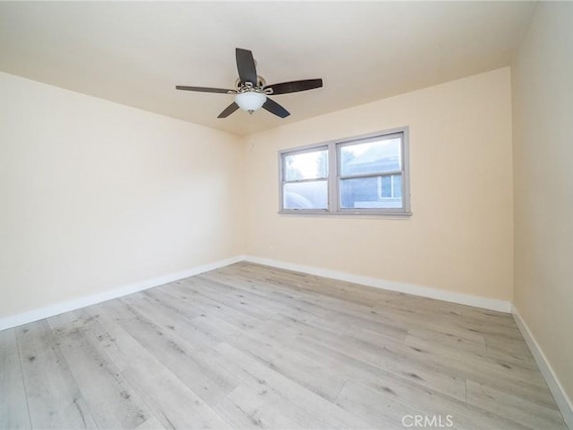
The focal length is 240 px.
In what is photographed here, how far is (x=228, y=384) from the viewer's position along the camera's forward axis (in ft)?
5.24

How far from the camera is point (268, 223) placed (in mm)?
4727

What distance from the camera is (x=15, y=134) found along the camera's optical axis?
2316 mm

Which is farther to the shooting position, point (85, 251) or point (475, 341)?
point (85, 251)

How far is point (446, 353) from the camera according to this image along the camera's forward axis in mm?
1976

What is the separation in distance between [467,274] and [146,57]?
4.17 m

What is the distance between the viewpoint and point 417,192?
3.20m

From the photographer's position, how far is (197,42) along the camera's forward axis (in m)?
2.01

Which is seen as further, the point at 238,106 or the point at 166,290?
the point at 166,290

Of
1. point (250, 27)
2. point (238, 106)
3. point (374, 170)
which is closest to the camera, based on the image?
point (250, 27)

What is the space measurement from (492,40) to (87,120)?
14.4 feet

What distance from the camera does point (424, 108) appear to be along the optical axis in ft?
10.2

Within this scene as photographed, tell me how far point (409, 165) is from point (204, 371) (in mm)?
3254

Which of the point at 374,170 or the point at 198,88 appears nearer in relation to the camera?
the point at 198,88

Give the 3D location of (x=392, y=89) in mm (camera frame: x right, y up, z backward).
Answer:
(1332, 1595, -3084)

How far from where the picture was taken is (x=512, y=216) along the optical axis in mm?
2662

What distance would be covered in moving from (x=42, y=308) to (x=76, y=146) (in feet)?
6.26

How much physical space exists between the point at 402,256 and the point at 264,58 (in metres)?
2.93

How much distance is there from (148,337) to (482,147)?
4.02 m

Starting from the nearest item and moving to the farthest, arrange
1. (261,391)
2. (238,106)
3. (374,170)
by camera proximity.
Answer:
(261,391) → (238,106) → (374,170)

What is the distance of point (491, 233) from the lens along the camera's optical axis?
2.78m

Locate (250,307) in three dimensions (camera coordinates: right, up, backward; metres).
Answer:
(-0.44, -1.11, -2.80)

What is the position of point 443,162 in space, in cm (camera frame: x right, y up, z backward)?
(191, 65, -303)
